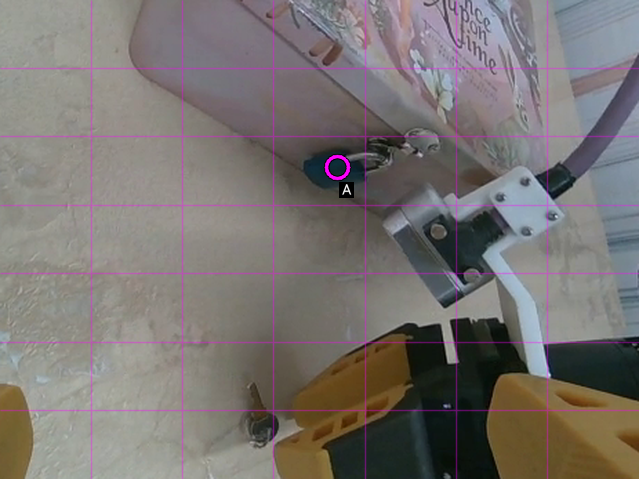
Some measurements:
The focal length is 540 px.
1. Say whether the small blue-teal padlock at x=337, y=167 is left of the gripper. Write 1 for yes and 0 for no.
0
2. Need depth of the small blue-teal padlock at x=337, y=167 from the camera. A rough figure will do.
278mm.
